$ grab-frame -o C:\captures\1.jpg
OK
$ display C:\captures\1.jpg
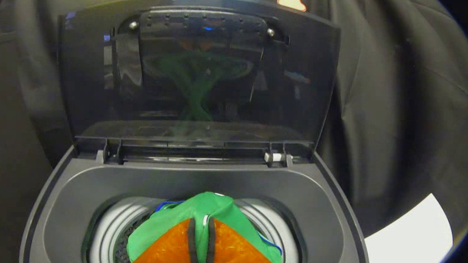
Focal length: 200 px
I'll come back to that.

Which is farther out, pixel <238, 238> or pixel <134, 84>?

pixel <134, 84>

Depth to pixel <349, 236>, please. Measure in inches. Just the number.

6.5

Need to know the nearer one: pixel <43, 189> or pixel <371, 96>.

pixel <43, 189>

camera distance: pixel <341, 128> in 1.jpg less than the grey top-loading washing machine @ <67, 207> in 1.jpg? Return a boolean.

false

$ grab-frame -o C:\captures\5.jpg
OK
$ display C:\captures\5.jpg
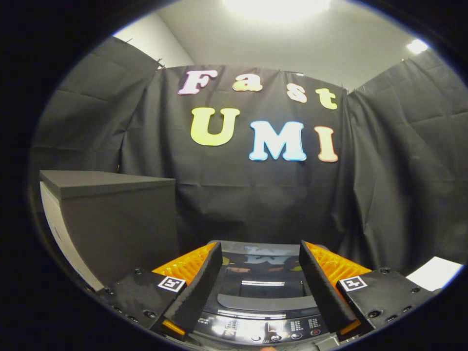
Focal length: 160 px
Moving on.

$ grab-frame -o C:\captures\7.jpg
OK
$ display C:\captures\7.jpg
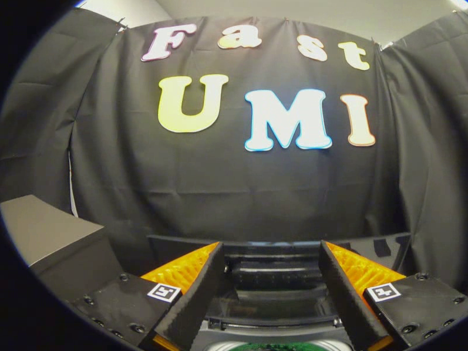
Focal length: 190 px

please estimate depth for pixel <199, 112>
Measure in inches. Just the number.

29.8

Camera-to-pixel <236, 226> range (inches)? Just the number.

28.6

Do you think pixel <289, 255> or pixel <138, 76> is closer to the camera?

pixel <289, 255>

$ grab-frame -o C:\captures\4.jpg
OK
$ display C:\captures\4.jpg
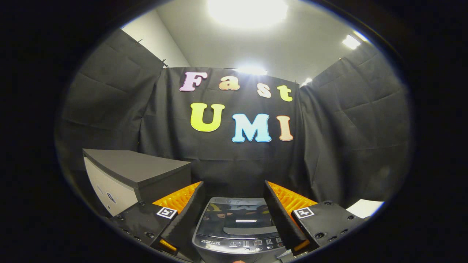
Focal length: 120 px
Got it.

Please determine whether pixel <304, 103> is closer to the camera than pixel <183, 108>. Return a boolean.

false

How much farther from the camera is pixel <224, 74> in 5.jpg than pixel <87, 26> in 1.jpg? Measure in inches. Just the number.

35.9

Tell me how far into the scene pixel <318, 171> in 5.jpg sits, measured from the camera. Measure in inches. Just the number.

36.1

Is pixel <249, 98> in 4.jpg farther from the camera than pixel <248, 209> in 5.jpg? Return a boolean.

true

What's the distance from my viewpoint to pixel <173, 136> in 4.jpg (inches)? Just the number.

37.1

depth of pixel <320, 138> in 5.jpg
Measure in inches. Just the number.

36.9

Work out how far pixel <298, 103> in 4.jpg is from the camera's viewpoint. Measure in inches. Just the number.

49.7

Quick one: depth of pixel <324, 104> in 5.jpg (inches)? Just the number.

39.6

